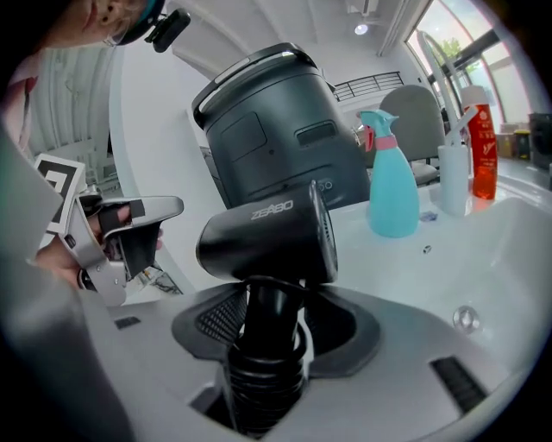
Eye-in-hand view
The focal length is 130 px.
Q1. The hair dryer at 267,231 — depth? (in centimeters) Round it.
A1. Roughly 8 cm.

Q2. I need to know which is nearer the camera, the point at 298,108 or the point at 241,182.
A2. I'd say the point at 298,108.

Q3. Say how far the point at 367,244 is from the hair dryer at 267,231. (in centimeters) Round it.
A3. Estimated: 18 cm.

